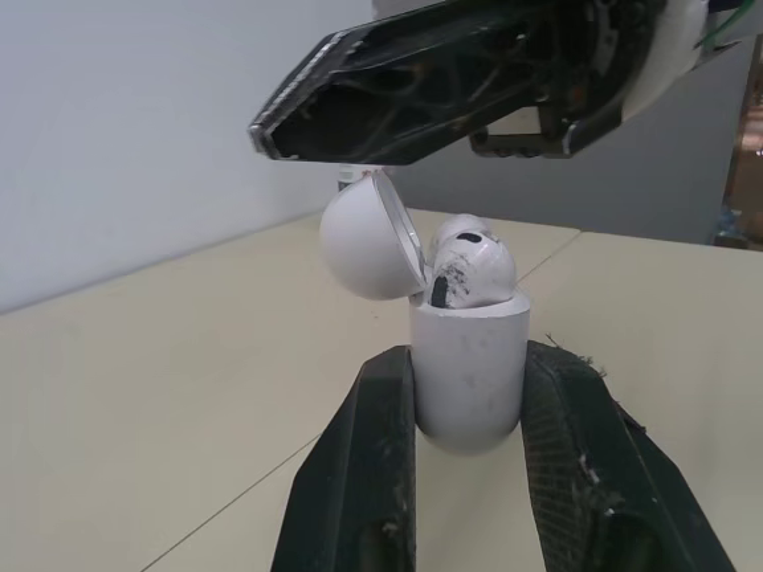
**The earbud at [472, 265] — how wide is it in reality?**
0.5 inches

